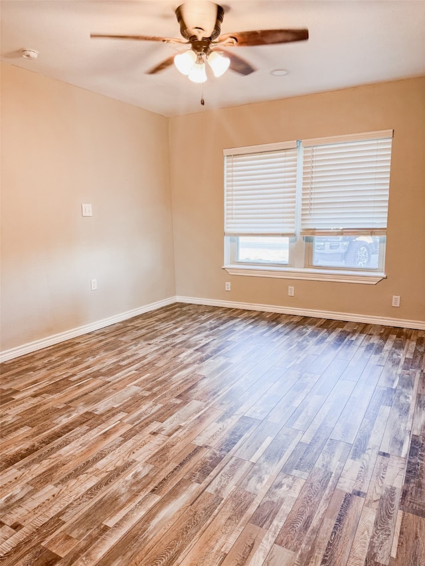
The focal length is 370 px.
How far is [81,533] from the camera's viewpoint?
1423 mm

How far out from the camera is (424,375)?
2748 millimetres

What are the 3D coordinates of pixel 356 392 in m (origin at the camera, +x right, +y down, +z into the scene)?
(0.98, 0.75, 2.51)

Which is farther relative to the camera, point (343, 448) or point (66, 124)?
point (66, 124)

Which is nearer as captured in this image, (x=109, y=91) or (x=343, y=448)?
(x=343, y=448)

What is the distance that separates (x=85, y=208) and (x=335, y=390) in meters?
2.93

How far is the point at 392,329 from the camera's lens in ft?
12.5

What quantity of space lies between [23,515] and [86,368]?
1521mm

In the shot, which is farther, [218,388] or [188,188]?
[188,188]

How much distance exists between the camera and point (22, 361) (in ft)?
10.4

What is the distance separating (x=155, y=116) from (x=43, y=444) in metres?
3.98

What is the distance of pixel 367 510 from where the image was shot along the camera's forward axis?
59.9 inches

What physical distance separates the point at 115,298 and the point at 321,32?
3193 mm

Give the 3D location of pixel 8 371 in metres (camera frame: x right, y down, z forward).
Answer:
(-1.64, 0.71, 2.96)

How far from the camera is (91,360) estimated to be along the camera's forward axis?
10.4ft

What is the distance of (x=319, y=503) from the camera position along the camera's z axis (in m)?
1.56

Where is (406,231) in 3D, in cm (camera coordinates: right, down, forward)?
(196, -52, 373)

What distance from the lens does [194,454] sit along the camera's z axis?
1.89 metres

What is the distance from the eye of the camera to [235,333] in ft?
12.4

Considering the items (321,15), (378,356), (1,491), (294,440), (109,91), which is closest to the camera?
(1,491)

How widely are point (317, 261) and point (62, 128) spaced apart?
304cm

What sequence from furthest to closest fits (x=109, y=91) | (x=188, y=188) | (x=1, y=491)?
(x=188, y=188) > (x=109, y=91) > (x=1, y=491)

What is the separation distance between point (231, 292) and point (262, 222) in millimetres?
1013
